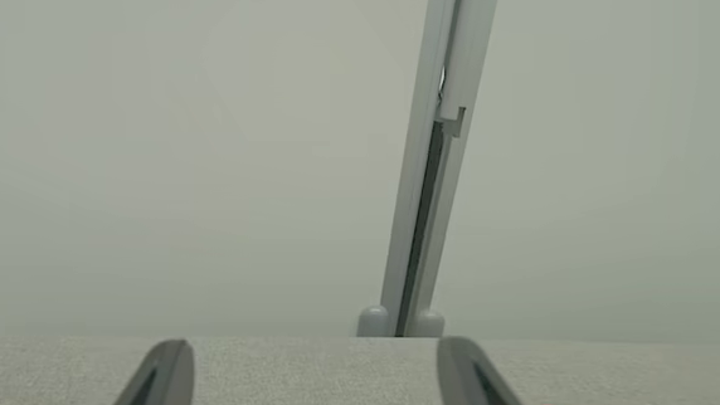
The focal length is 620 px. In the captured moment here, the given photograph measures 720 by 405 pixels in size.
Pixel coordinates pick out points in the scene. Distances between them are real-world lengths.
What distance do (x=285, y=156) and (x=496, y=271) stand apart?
1.070 feet

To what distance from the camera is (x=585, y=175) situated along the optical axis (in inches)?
32.28

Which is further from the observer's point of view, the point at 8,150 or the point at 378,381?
the point at 8,150

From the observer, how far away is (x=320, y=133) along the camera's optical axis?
75.3 centimetres

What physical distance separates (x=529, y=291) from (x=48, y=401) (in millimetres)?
667

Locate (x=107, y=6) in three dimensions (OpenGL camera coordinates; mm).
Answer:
(-264, 202, -670)

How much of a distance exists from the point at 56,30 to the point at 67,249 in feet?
0.815

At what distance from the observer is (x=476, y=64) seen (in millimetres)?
756

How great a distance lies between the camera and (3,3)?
0.648m

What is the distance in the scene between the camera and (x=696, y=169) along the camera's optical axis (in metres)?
0.843

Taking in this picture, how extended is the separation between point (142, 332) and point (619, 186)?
2.149 ft

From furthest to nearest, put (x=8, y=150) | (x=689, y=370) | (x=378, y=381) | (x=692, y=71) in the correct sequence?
(x=692, y=71), (x=8, y=150), (x=689, y=370), (x=378, y=381)

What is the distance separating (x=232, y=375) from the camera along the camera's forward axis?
410mm

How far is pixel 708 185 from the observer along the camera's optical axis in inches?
33.60

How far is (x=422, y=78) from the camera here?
75.7 cm

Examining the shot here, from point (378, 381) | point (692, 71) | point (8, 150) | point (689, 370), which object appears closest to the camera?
point (378, 381)

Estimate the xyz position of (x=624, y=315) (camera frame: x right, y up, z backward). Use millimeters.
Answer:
(388, -165, -902)

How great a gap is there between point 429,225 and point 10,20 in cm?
52.8

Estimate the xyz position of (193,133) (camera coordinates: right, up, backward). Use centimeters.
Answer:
(-19.2, 7.8, -72.5)

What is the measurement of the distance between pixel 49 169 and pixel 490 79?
0.521m

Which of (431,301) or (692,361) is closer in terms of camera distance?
(692,361)

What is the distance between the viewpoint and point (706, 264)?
35.26 inches

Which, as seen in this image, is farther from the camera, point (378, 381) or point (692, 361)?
point (692, 361)
